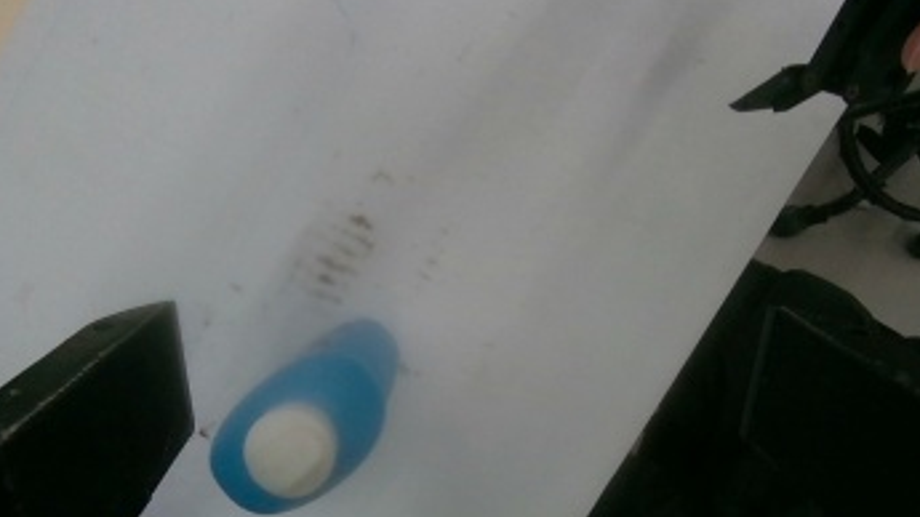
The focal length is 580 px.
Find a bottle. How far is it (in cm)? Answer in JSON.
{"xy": [305, 422], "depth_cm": 20.4}
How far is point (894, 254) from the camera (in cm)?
108.8
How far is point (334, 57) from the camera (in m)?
0.382
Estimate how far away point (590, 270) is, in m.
0.391
